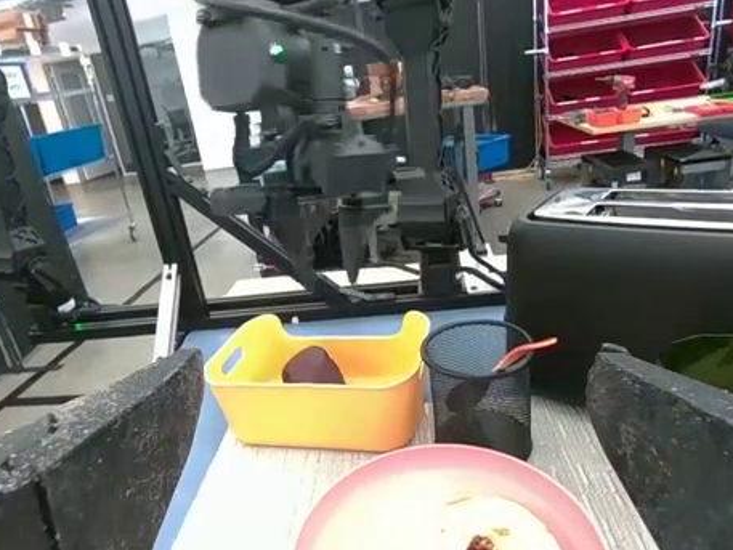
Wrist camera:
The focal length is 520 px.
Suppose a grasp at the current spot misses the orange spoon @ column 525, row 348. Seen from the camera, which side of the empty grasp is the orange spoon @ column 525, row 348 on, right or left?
right
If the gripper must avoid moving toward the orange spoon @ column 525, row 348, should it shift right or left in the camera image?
left
